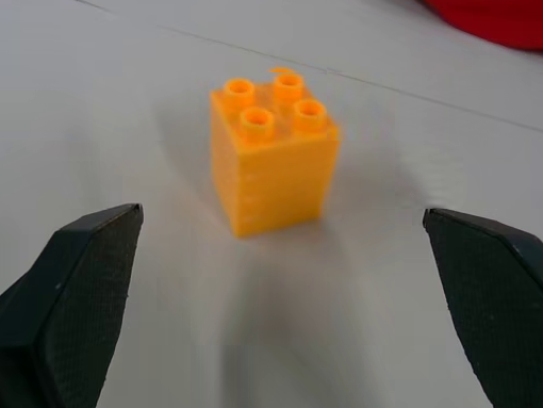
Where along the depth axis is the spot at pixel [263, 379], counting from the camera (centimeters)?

11.0

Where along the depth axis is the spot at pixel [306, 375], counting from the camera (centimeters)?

11.1

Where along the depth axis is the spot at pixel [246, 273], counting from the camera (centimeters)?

13.1

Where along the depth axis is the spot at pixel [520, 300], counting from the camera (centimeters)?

7.0

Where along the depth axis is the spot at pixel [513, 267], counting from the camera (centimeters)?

7.2

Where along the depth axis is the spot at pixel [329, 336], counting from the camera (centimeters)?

11.9

